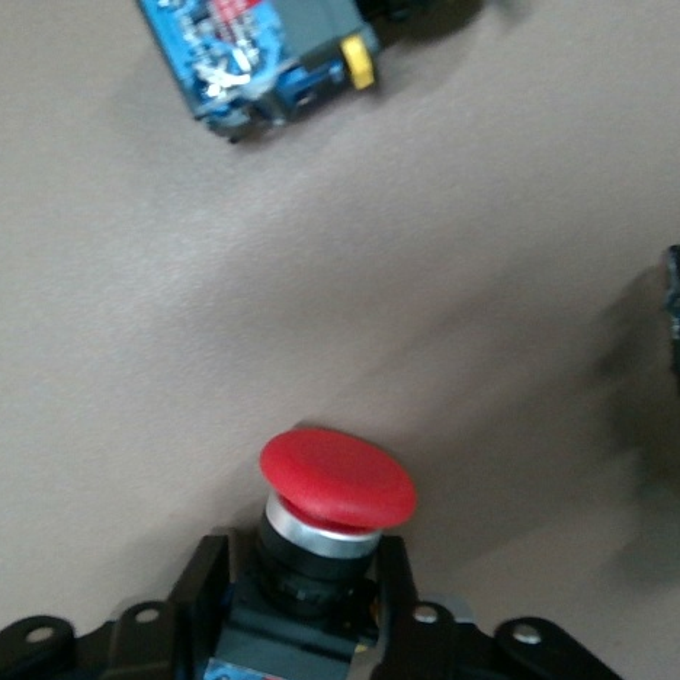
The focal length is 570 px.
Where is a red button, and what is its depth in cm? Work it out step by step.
Position in the image: (342, 483)
Endpoints: (265, 476), (412, 482)
Size in the image = sqrt((412 - 265)**2 + (482 - 476)**2) = 147 px
Real size ~ 3.6 cm
Distance from the camera = focal length * real size / size in the image = 570 * 3.6 / 147 = 14.0 cm
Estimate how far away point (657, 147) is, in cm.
13.9
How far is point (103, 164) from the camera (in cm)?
14.2
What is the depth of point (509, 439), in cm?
15.1
